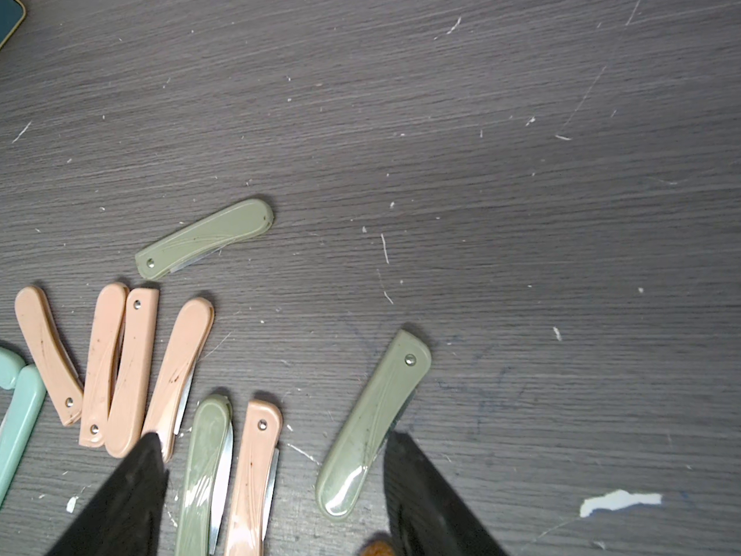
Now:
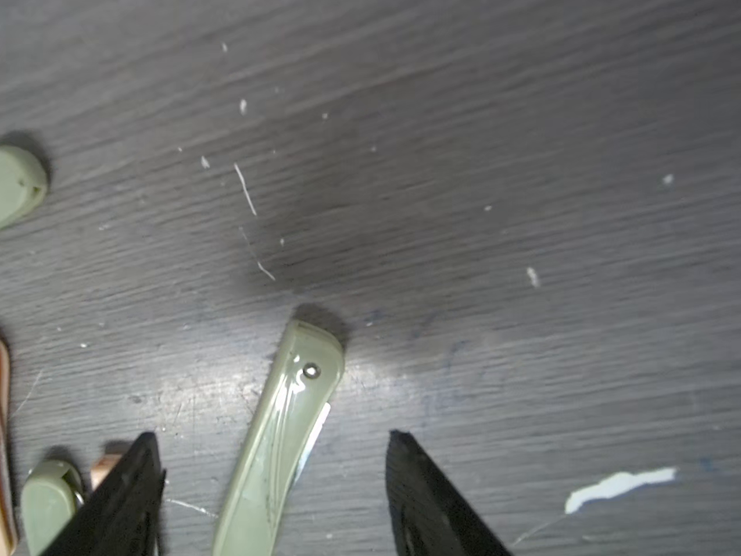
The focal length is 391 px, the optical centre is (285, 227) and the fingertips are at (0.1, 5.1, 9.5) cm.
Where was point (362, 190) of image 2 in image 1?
[454, 261]
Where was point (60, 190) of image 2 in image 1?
[276, 228]
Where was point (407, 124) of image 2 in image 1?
[484, 231]
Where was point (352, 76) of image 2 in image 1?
[456, 201]
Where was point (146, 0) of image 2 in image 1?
[351, 146]
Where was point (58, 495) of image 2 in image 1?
[221, 415]
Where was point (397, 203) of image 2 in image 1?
[474, 272]
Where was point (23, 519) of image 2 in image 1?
[187, 430]
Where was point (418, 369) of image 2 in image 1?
[478, 381]
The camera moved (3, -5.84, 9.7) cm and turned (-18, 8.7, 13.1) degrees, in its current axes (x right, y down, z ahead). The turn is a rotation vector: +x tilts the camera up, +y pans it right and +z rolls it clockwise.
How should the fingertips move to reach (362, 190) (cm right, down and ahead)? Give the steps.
Same point in image 1: (454, 261)
Lens distortion: small
Corrected for the turn = (454, 261) rotated by (18, -8.7, -13.1) degrees = (381, 106)
Disparity in y = 106 - 190 = -84 px
Pixels from centre = 106 - 227 = -121 px
Depth = (focal length * move down - pixels from centre * move ahead) / disparity = (391 * (-5.84) - (-121) * 9.7) / (-84) = (-2283.44 - (-1173.7)) / (-84) = -1109.74 / (-84) = 13.2 cm
Right of the camera = (x - centre x) * depth / focal length = (362 - 285) * 13.2 / 391 = 2.6 cm
Down from the camera = (y - centre y) * depth / focal length = (190 - 227) * 13.2 / 391 = -1.2 cm
Offset = (right, down, depth) - fingertips = (2.6, -1.2, 13.2) - (0.1, 5.1, 9.5) = (2.5, -6.3, 3.7) cm
Between the fingers? no
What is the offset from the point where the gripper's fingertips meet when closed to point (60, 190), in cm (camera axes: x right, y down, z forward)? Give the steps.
Same point in image 1: (276, 228)
Lens distortion: small
Corrected for the turn = (276, 228) rotated by (18, -8.7, -13.1) degrees = (200, 110)
Disparity in x = 200 - 60 = 140 px
Pixels from centre = 200 - 285 = -85 px
Depth = (focal length * move right - pixels from centre * move ahead) / disparity = (391 * 3 - (-85) * 9.7) / 140 = (1173 - (-824.5)) / 140 = 1997.5 / 140 = 14.3 cm
Right of the camera = (x - centre x) * depth / focal length = (60 - 285) * 14.3 / 391 = -8.2 cm
Down from the camera = (y - centre y) * depth / focal length = (190 - 227) * 14.3 / 391 = -1.4 cm
Offset = (right, down, depth) - fingertips = (-8.2, -1.4, 14.3) - (0.1, 5.1, 9.5) = (-8.3, -6.5, 4.8) cm
Between the fingers? no
